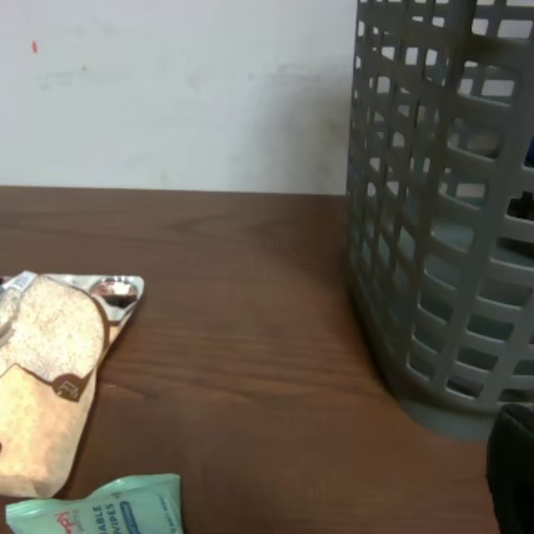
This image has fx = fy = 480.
(1) Should the gripper move right or left so that it ends up farther from the teal wipes packet at (132, 506)?
Solution: right
(2) which direction does the teal wipes packet at (132, 506) need to be dragged to reach the cream snack pouch at (14, 373), right or left?
Solution: left
(3) After the gripper moves 4.8cm in its pointing direction, are the fingertips short of the point level with the teal wipes packet at (132, 506)?
Solution: yep
(4) With respect to the picture, does the cream snack pouch at (14, 373) head down or up to reach the teal wipes packet at (132, 506)?
Solution: down
(5) Would a 10cm forward shift leave the gripper's fingertips short of the cream snack pouch at (14, 373)?
Solution: yep
